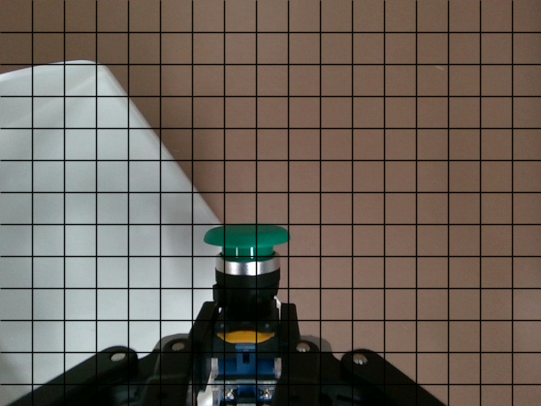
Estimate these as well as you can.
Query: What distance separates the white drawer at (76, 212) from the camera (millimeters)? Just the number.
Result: 257
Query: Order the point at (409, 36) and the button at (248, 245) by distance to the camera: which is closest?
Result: button at (248, 245)
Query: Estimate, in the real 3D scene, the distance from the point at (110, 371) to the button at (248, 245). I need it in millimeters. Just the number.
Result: 64
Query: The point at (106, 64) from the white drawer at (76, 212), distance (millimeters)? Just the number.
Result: 170
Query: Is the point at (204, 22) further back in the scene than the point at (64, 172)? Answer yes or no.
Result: Yes
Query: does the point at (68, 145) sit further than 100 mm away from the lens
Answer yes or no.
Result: Yes
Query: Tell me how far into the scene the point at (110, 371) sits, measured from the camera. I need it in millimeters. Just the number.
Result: 103
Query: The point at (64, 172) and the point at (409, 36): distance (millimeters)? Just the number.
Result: 400
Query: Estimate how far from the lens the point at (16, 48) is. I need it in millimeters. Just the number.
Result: 319
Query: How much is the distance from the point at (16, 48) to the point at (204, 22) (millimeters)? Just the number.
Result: 186
